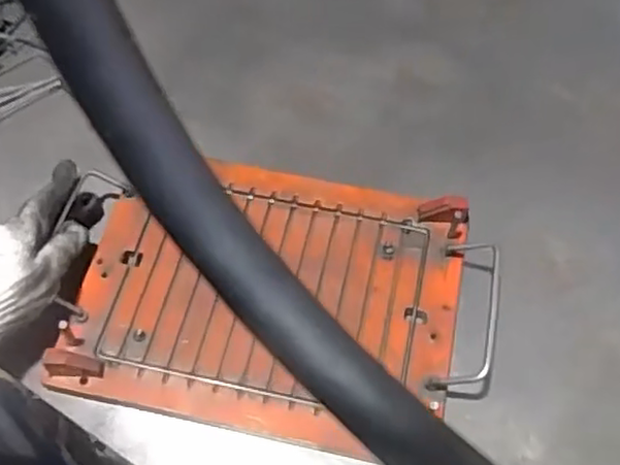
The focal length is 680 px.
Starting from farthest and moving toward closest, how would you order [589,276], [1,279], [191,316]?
[589,276], [191,316], [1,279]

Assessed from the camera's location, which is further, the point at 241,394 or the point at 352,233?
the point at 352,233

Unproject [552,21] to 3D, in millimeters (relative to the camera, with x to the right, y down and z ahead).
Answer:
(259, -222, 778)

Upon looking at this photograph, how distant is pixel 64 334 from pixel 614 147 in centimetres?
53.6

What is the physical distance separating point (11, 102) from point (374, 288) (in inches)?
16.08

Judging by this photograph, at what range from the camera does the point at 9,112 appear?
673 mm

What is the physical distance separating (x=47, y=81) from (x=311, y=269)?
34.5 cm

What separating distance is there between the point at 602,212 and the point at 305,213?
27.3 cm

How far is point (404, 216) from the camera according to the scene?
0.609 m

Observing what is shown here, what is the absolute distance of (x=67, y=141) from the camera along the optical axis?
0.663m

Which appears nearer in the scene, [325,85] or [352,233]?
[352,233]

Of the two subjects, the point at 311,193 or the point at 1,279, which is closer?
the point at 1,279

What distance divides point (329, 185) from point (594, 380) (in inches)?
10.98

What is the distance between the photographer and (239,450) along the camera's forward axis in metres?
0.495

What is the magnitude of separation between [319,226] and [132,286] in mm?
170

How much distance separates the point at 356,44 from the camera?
0.741 metres

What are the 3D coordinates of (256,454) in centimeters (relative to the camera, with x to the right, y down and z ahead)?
(-4.1, 16.9, 49.3)

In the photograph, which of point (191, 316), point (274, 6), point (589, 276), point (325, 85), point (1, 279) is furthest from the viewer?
point (274, 6)

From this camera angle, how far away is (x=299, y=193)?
2.029ft

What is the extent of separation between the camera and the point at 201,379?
1.672 ft

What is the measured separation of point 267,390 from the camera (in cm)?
50.9

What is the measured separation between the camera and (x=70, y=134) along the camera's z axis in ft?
2.202

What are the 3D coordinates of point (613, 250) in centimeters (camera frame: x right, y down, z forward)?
(26.9, 1.8, 61.5)
